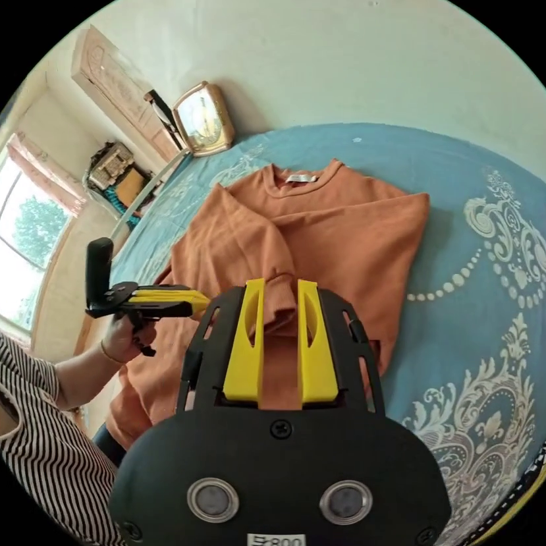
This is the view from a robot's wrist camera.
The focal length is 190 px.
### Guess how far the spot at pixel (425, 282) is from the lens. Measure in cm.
It's about 24.0 centimeters away.

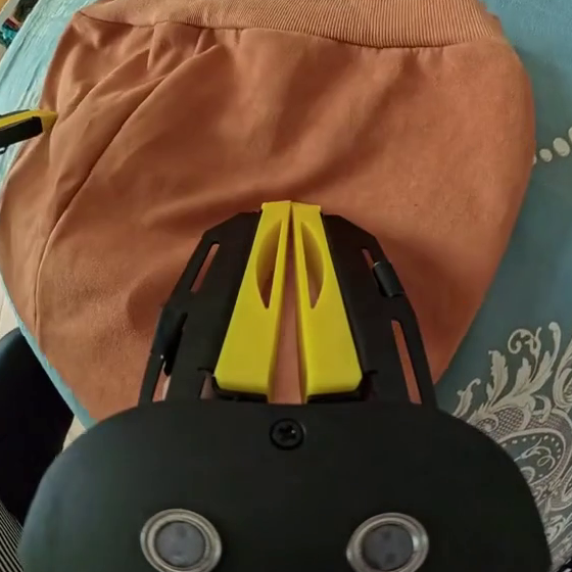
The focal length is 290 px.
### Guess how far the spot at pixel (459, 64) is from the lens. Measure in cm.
It's about 14.2 centimeters away.

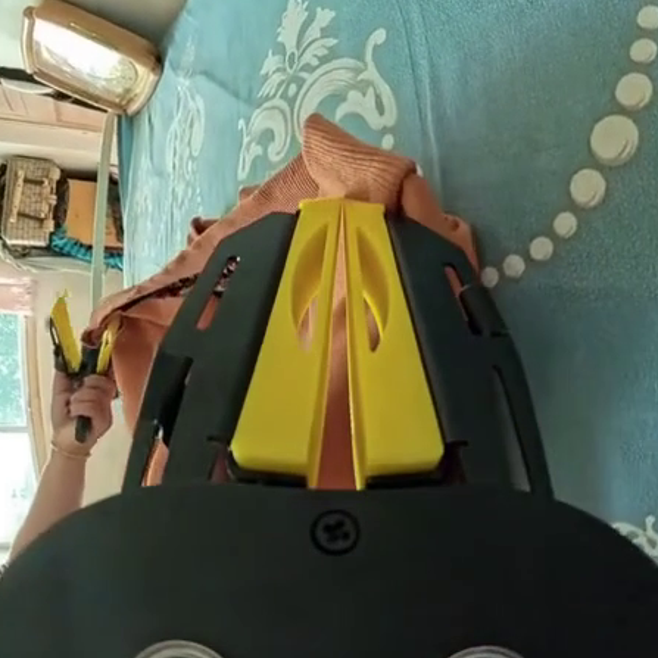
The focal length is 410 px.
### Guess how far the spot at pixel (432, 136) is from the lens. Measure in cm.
It's about 23.7 centimeters away.

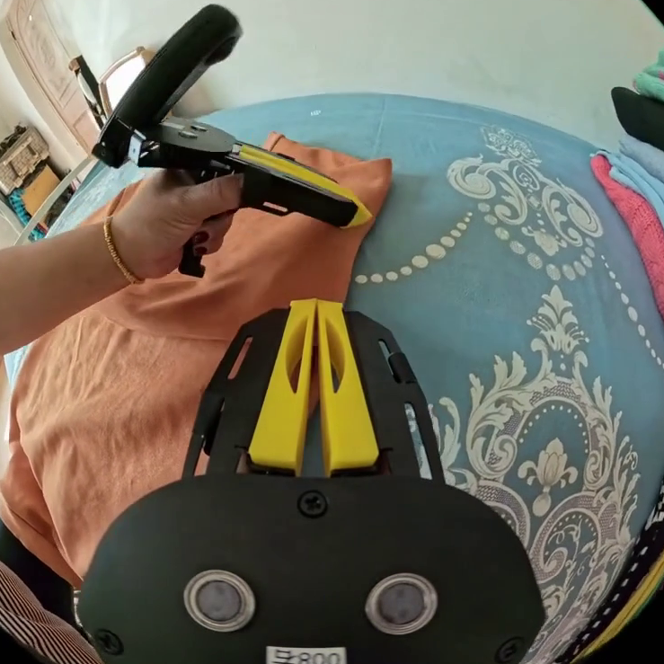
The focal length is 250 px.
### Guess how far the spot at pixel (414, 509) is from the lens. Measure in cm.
It's about 4.8 centimeters away.

